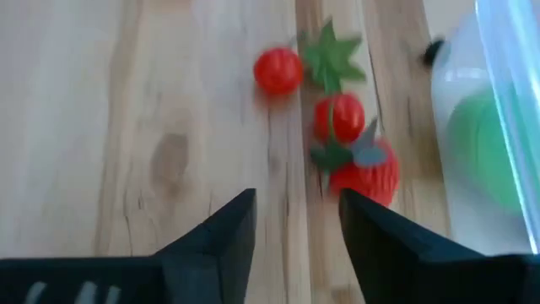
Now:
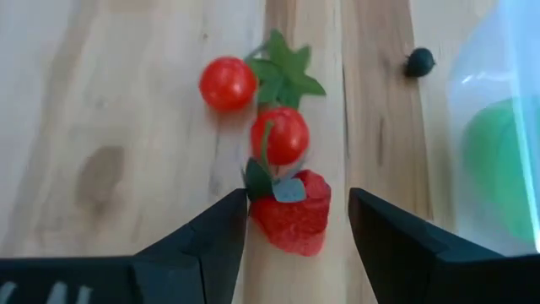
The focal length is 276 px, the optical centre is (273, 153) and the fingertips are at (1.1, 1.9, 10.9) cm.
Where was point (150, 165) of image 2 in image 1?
[213, 148]
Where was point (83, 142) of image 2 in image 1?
[150, 131]
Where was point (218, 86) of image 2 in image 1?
[272, 72]
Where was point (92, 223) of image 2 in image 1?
[168, 203]
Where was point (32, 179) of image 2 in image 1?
[110, 167]
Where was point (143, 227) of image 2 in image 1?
[213, 204]
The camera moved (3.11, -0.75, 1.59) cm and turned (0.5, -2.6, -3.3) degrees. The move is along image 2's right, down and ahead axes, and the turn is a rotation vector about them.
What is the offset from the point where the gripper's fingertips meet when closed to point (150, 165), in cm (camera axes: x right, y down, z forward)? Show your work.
In image 1: (213, 148)
Lens distortion: small
Corrected for the turn = (213, 148) rotated by (-0.5, 2.6, 3.3) degrees = (226, 147)
Disparity in x = 226 - 150 = 76 px
Pixels from centre = 226 - 273 = -47 px
Depth = (focal length * move right - pixels from centre * move ahead) / disparity = (276 * 3.11 - (-47) * 1.59) / 76 = (858.36 - (-74.73)) / 76 = 933.09 / 76 = 12.3 cm
Right of the camera = (x - centre x) * depth / focal length = (150 - 273) * 12.3 / 276 = -5.5 cm
Down from the camera = (y - centre y) * depth / focal length = (165 - 153) * 12.3 / 276 = 0.5 cm
From the fingertips = (right, down, depth) - fingertips = (-5.5, 0.5, 12.3) - (1.1, 1.9, 10.9) = (-6.6, -1.4, 1.4) cm
Between the fingers? no
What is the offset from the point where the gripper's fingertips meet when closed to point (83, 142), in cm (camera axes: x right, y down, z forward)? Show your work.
In image 1: (150, 131)
Lens distortion: small
Corrected for the turn = (150, 131) rotated by (-0.5, 2.6, 3.3) degrees = (166, 127)
Disparity in x = 166 - 83 = 83 px
Pixels from centre = 166 - 273 = -107 px
Depth = (focal length * move right - pixels from centre * move ahead) / disparity = (276 * 3.11 - (-107) * 1.59) / 83 = (858.36 - (-170.13)) / 83 = 1028.49 / 83 = 12.4 cm
Right of the camera: about -8.7 cm
Down from the camera: about -0.5 cm
From the fingertips = (right, down, depth) - fingertips = (-8.7, -0.5, 12.4) - (1.1, 1.9, 10.9) = (-9.8, -2.4, 1.5) cm
Between the fingers? no
